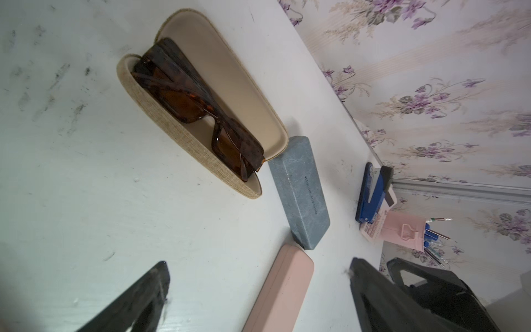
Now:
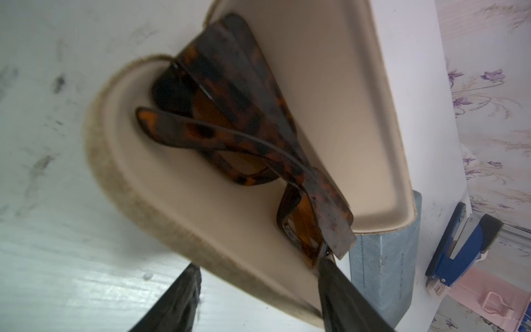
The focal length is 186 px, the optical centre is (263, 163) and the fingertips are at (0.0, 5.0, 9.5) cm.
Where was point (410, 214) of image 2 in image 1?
[284, 134]
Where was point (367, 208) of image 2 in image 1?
[269, 144]
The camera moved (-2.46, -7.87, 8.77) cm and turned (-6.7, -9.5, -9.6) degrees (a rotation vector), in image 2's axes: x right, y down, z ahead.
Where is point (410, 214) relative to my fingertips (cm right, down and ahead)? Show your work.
Match in image 1: (284, 134)
Lens distortion: small
Corrected for the turn = (284, 134) rotated by (6.7, 9.5, 9.6) degrees = (324, 117)
Parallax in y = 117 - 214 = -97 px
Pixels from centre = 117 - 163 = -46 px
Depth = (focal length * move down - pixels from centre * move ahead) / parallax = (186 * (-7.87) - (-46) * 8.77) / (-97) = (-1463.82 - (-403.42)) / (-97) = -1060.4 / (-97) = 10.9 cm
Right of the camera: about 8.7 cm
Down from the camera: about 2.8 cm
Offset = (right, down, depth) - fingertips = (8.7, 2.8, 10.9) - (0.0, 5.0, 9.5) = (8.7, -2.2, 1.4) cm
Would the fingertips close on that exact spot? no
